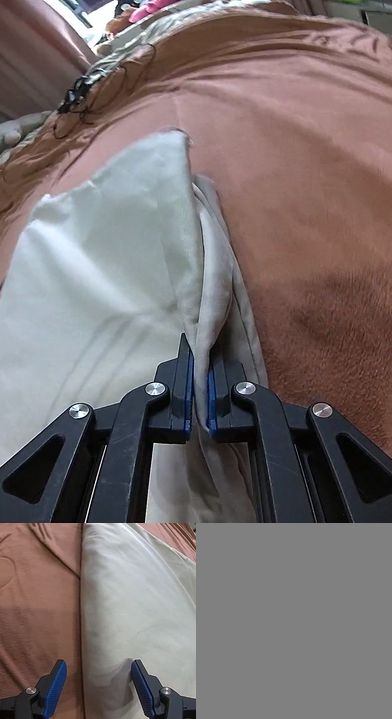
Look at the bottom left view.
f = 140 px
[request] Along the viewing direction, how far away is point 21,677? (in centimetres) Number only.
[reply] 12.2
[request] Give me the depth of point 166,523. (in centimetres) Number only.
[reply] 42.9
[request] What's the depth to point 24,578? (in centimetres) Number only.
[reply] 15.3
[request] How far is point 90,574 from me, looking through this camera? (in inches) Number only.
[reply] 6.1
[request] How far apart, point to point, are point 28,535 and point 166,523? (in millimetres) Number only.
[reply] 523
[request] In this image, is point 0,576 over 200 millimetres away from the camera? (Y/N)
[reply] N
